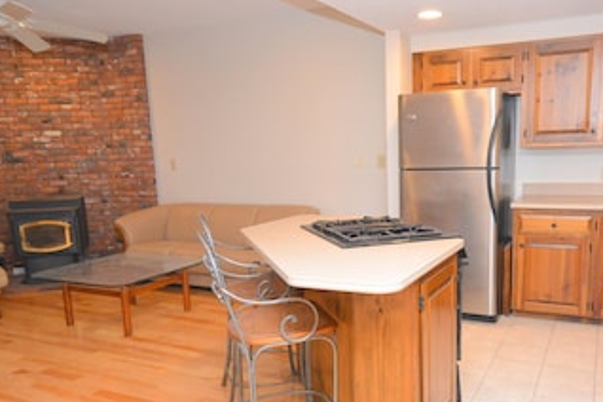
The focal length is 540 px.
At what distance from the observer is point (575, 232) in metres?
3.60

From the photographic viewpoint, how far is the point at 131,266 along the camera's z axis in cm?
459

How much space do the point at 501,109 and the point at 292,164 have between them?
7.24ft

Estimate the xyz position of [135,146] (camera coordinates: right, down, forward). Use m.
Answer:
(-1.82, -0.58, 6.22)

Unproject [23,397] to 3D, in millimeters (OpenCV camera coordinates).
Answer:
(-1562, 1122, 3137)

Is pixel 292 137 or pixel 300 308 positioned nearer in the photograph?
pixel 300 308

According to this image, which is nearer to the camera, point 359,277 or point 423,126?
point 359,277

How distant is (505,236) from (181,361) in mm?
2455

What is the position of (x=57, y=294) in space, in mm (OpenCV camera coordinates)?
(-2320, 919, 5353)

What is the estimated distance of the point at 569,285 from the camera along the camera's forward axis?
3653mm

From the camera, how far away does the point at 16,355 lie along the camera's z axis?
150 inches

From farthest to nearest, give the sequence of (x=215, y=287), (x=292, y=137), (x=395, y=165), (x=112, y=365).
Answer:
(x=292, y=137), (x=395, y=165), (x=112, y=365), (x=215, y=287)

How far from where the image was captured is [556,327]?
12.1ft

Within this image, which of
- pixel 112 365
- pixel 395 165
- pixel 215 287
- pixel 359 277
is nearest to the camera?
pixel 359 277

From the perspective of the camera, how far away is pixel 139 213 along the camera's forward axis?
5.58m

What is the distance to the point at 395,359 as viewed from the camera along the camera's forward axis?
6.53ft

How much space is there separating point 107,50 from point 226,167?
1.91 m

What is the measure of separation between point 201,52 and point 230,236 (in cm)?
195

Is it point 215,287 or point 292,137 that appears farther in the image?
point 292,137

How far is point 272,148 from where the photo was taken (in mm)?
5429

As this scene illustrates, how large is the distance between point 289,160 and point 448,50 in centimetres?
188

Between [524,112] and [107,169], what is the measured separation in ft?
14.8

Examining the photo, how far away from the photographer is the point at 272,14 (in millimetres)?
5200
